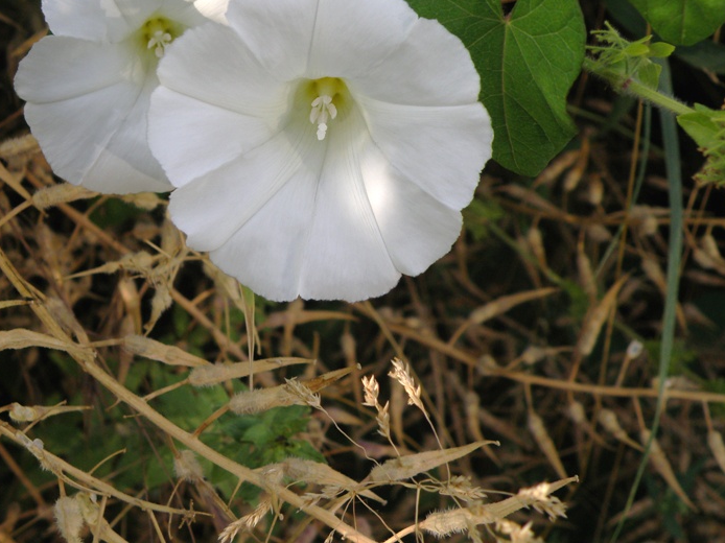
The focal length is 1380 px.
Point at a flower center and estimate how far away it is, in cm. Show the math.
Position in the image: (324, 102)
Edges: (317, 138), (329, 78)
Size in pixels = sqrt((329 - 317)^2 + (138 - 78)^2) = 61 px
Actual size: about 1.2 cm
Distance from the camera = focal length * actual size / size in pixels = 1380 * 1.2 / 61 = 27.1 cm
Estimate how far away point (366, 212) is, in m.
0.253
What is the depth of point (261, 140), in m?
0.257
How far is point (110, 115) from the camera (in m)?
0.262
